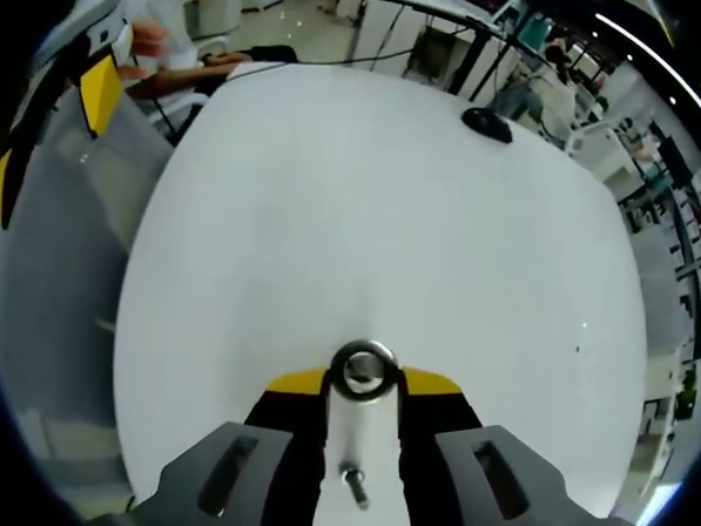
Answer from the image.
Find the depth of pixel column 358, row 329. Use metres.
0.210 m.
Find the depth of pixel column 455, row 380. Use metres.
0.206 m.
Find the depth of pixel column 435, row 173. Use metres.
0.288 m.
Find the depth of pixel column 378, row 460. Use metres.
0.170 m.
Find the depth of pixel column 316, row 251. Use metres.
0.227 m.
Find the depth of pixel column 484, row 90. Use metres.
1.457 m.
